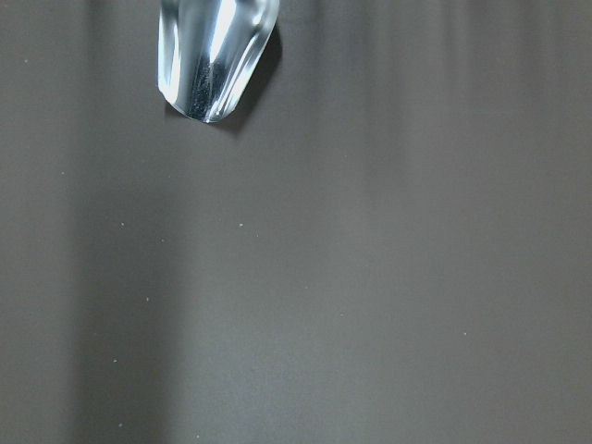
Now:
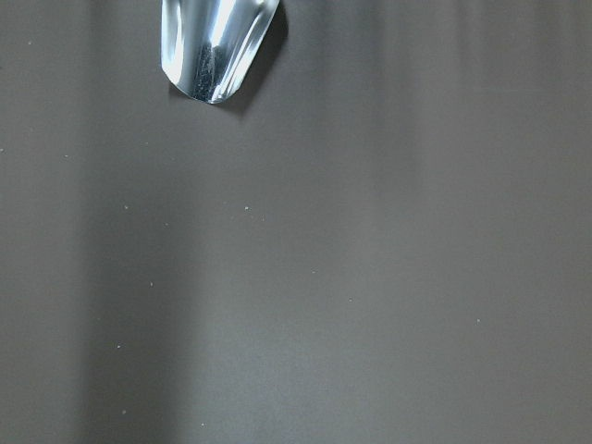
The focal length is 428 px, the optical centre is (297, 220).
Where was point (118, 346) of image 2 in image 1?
[114, 361]
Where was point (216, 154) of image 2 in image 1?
[212, 173]
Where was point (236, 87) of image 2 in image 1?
[232, 106]
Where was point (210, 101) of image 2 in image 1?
[206, 120]
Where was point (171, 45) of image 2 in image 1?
[168, 67]
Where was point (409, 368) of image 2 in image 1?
[399, 381]
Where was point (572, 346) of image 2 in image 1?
[554, 358]
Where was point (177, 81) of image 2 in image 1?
[173, 101]
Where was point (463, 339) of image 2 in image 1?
[451, 352]
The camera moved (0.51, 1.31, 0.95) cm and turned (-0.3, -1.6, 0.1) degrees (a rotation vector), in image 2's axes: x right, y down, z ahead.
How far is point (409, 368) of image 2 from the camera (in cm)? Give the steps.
In image 1: (399, 381)
Lens distortion: small
With the camera's turn undone = (399, 381) rotated by (0.3, 1.6, -0.1) degrees = (412, 379)
Disparity in y = 379 − 368 = 11 px
Pixels from centre = 379 − 220 = 159 px
Depth = (focal length × move down − pixels from centre × move ahead) / disparity = (428 × 1.31 − 159 × 0.95) / 11 = (560.68 − 151.05) / 11 = 409.63 / 11 = 37.2 cm
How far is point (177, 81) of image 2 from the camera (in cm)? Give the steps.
In image 1: (173, 101)
Lens distortion: small
With the camera's turn undone = (173, 101) rotated by (0.3, 1.6, -0.1) degrees = (185, 100)
Disparity in y = 100 − 81 = 19 px
Pixels from centre = 100 − 220 = -120 px
Depth = (focal length × move down − pixels from centre × move ahead) / disparity = (428 × 1.31 − (-120) × 0.95) / 19 = (560.68 − (-114)) / 19 = 674.68 / 19 = 35.5 cm
